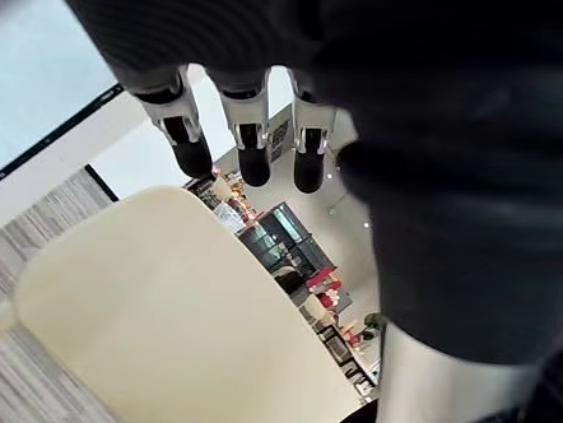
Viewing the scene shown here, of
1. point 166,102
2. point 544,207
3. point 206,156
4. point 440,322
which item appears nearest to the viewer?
point 544,207

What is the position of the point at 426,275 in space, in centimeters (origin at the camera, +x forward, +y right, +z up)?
(6.6, 2.6, -1.1)

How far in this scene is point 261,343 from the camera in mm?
383

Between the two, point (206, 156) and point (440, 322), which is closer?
point (440, 322)

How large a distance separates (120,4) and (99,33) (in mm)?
12

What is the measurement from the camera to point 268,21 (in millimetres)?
61

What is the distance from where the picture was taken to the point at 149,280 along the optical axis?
0.338 meters

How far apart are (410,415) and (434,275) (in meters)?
0.048

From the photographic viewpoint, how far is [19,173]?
1.256ft

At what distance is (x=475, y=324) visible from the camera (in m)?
0.069

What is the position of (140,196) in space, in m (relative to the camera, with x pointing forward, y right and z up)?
(0.339, -0.121, 0.012)

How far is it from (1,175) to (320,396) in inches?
15.03

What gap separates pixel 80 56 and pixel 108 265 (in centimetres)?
20.1

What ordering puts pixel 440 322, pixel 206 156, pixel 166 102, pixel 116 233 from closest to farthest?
pixel 440 322
pixel 166 102
pixel 206 156
pixel 116 233

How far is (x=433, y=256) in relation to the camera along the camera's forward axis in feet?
0.204

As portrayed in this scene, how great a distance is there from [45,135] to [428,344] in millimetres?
403

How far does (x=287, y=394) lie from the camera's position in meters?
0.386

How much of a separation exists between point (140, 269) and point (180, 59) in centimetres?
28.9

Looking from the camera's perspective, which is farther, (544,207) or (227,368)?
(227,368)

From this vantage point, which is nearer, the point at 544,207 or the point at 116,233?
the point at 544,207

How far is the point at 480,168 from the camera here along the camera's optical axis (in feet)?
0.174

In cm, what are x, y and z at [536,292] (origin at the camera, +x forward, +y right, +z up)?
(6.2, 4.3, -1.4)

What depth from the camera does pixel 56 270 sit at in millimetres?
305
